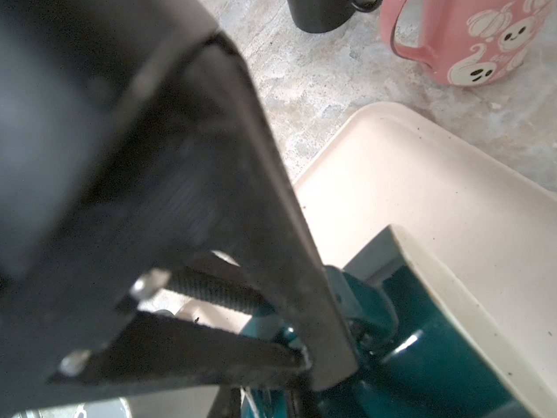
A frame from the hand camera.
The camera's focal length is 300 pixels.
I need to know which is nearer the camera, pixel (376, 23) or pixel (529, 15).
pixel (529, 15)
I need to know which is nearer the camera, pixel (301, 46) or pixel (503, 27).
pixel (503, 27)
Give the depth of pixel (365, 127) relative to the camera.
0.295 metres
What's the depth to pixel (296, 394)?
0.080 metres
